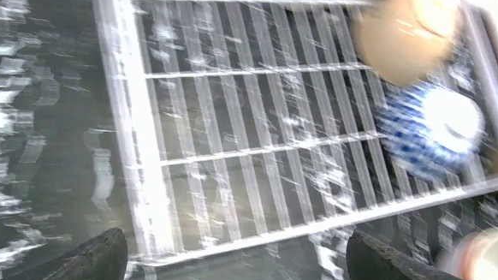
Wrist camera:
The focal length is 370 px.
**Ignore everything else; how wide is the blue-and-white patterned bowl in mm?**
108

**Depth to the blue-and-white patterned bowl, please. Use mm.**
383

